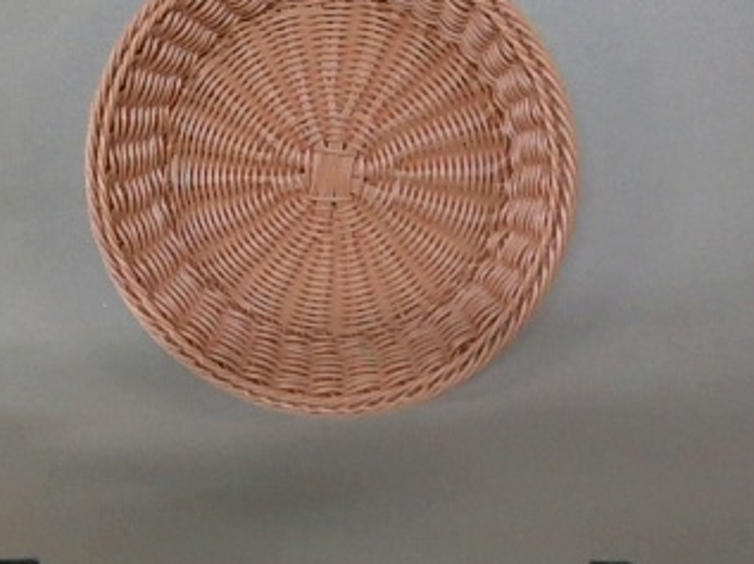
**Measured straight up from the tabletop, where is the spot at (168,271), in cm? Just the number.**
2.3

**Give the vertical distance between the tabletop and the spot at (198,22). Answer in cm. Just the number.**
2.6

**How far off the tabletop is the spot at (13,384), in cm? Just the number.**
0.0

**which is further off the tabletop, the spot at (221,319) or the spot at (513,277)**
spot at (513,277)

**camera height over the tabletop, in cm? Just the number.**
60.0

